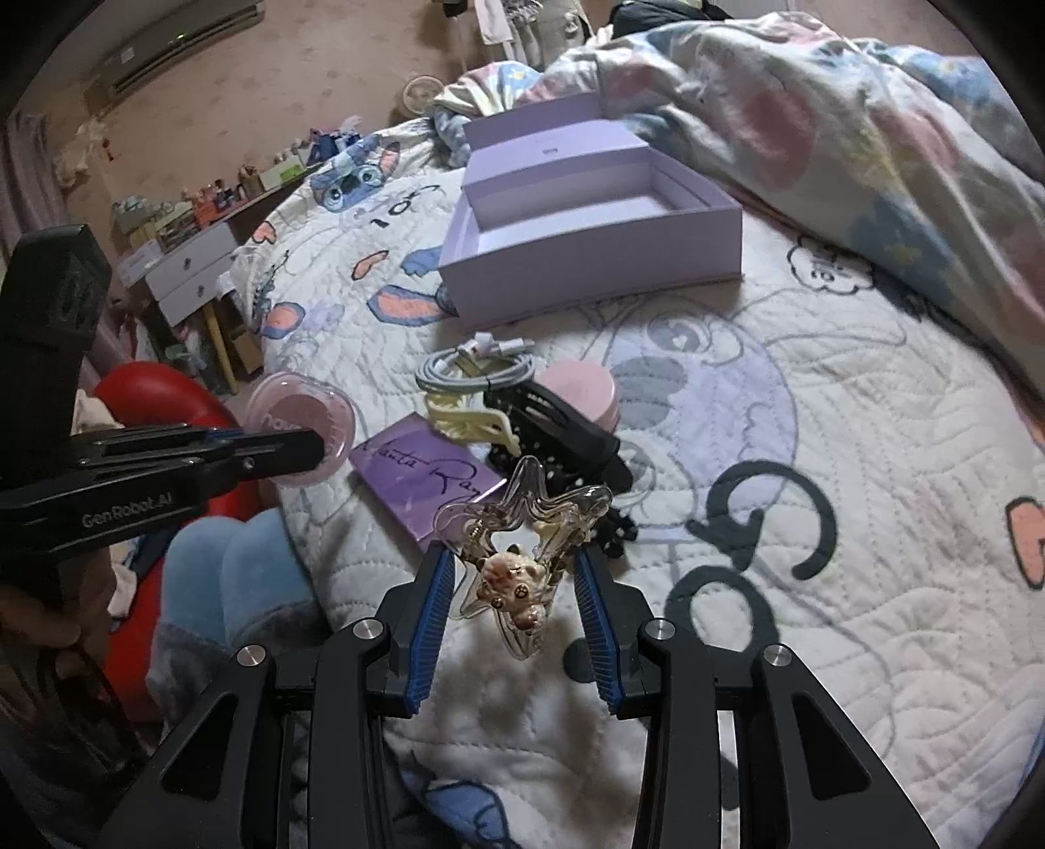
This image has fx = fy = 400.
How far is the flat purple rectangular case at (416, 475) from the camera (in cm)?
19.6
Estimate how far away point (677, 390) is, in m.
0.214
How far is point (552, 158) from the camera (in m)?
0.371
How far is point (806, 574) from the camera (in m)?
0.132
